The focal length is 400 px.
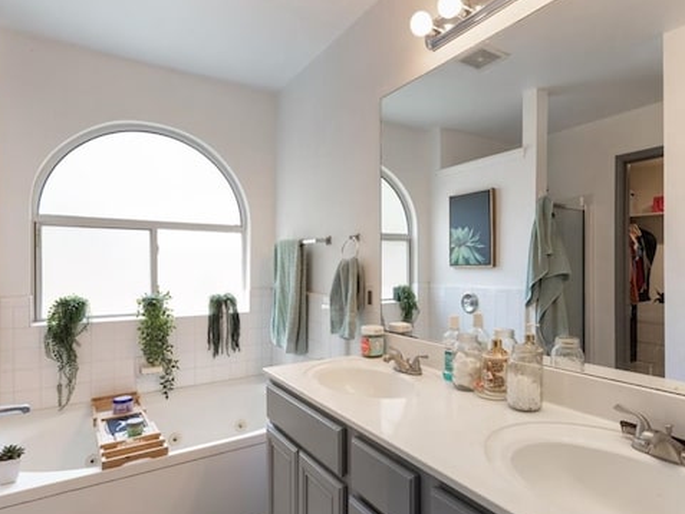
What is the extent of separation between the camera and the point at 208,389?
2.83m

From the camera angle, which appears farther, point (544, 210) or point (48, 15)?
point (48, 15)

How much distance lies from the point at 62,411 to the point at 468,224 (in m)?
2.54

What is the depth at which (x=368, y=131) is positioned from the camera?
6.88 ft

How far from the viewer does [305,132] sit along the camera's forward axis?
2.75 m

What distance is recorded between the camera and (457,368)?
1341mm

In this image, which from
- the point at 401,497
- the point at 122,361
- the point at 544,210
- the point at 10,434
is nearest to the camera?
the point at 401,497

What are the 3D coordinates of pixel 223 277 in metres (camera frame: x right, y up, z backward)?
(-0.89, -0.16, -3.14)

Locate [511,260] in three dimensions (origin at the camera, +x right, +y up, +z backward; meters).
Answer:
(0.59, -0.01, -1.34)

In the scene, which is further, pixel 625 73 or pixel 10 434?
pixel 10 434

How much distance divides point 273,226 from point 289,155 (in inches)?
22.0

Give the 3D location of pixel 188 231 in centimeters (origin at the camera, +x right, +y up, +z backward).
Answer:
(-110, 18, -302)

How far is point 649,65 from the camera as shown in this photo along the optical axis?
38.1 inches

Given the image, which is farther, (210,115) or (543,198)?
(210,115)

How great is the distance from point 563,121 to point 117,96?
8.80 feet

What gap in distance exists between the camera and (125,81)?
9.01 ft

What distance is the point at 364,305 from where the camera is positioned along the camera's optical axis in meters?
2.12

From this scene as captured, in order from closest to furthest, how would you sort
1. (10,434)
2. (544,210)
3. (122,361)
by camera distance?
1. (544,210)
2. (10,434)
3. (122,361)

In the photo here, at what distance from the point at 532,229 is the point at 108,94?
2.71 metres

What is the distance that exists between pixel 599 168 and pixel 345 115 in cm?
151

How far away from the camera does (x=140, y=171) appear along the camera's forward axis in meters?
2.90

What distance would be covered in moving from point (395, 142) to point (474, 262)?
0.74 m

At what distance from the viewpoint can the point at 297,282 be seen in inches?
104
